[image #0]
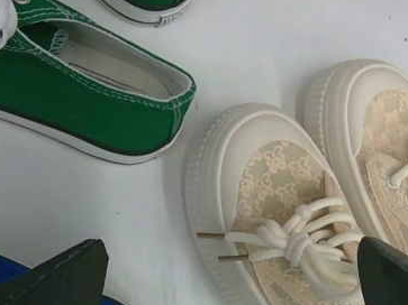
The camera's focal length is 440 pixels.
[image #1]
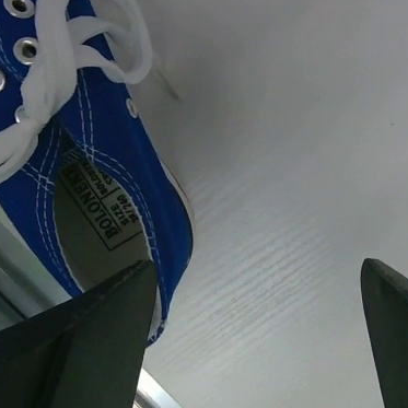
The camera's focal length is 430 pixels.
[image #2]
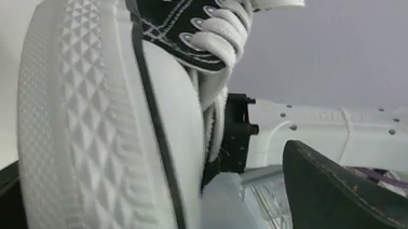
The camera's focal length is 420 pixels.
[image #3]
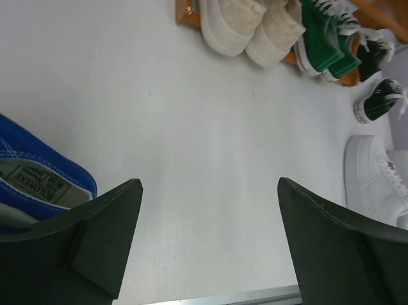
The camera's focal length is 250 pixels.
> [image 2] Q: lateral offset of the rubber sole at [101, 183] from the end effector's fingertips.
Left 13 mm.
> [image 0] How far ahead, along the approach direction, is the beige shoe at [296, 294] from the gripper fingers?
36 mm.
